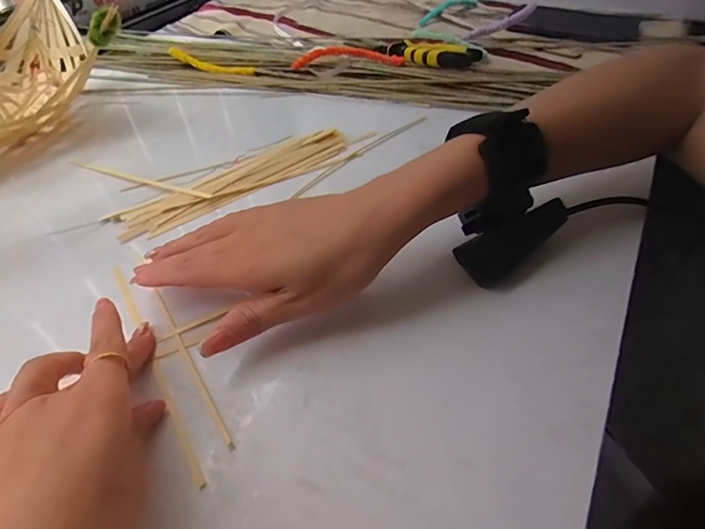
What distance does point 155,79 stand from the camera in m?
0.53

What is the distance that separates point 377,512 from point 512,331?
124mm

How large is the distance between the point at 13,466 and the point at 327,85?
430mm

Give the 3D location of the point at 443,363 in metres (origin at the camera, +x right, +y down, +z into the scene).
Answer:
(0.050, 0.055, 0.249)

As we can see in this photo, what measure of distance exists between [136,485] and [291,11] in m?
0.68

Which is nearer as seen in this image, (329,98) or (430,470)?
(430,470)

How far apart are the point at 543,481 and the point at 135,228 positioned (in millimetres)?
309

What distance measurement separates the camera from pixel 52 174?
0.40m

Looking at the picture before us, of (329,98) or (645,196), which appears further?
(329,98)

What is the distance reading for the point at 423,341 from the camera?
0.26m

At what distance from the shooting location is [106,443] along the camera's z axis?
17.2 cm

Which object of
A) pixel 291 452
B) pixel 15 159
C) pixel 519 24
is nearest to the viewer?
pixel 291 452

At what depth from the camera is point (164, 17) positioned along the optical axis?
68.5 cm

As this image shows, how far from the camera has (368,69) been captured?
1.597 feet

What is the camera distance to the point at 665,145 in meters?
0.27

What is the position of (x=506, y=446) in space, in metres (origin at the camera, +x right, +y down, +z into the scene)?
(0.073, 0.087, 0.214)

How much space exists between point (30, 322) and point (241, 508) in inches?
7.45

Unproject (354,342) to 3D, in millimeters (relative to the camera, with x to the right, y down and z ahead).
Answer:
(1, 45, 259)

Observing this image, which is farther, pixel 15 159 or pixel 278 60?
pixel 278 60

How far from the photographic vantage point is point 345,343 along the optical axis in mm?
258

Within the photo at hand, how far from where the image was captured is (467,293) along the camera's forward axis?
0.28m

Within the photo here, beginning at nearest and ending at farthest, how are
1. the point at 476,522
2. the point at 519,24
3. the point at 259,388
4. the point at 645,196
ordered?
1. the point at 476,522
2. the point at 259,388
3. the point at 645,196
4. the point at 519,24

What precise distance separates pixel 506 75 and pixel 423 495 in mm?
420
